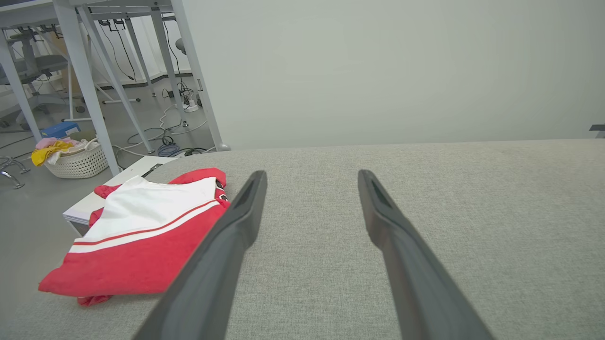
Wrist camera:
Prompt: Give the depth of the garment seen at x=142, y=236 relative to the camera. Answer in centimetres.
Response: 24.4

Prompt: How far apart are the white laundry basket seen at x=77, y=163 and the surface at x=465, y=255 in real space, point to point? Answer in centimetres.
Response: 146.1

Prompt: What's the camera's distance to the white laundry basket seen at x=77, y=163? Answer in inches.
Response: 40.8

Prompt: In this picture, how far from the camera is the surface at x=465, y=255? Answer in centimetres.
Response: 23.6

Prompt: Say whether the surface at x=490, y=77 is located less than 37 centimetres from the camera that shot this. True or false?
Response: false

